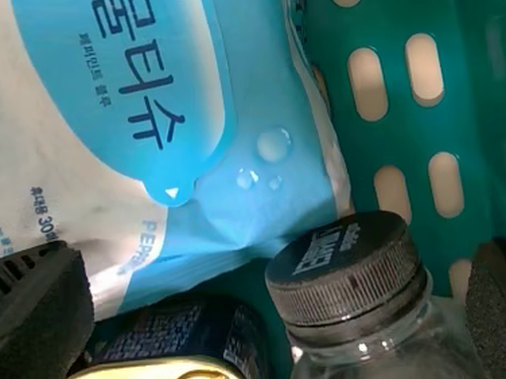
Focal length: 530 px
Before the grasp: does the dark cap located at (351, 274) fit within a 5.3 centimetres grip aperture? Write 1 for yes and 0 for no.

1

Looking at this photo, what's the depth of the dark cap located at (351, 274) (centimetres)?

12.3 centimetres

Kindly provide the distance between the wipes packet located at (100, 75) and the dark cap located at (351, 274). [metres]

0.075 metres

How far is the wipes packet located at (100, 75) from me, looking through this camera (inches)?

4.8 inches

